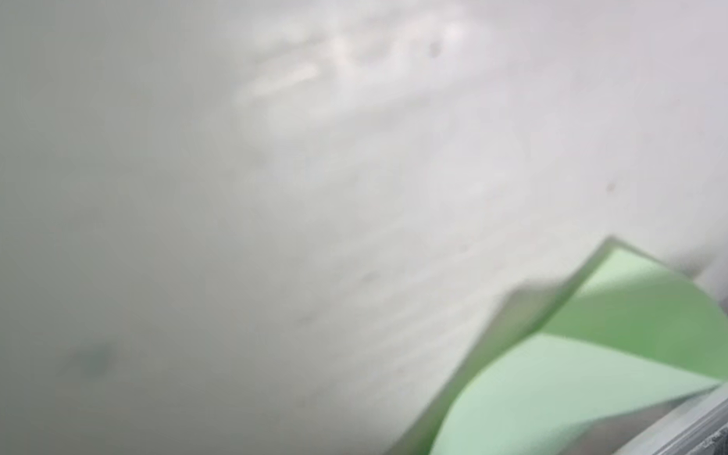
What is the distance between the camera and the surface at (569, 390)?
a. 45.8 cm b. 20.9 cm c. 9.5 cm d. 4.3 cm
c. 9.5 cm
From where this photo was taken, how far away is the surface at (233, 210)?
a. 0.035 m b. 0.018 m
a. 0.035 m
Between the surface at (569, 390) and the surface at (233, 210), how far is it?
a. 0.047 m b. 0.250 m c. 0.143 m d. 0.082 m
d. 0.082 m
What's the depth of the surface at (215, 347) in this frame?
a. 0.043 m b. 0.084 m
a. 0.043 m
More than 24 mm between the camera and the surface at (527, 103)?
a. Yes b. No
a. Yes
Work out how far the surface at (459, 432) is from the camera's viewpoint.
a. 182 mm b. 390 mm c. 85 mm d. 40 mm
c. 85 mm
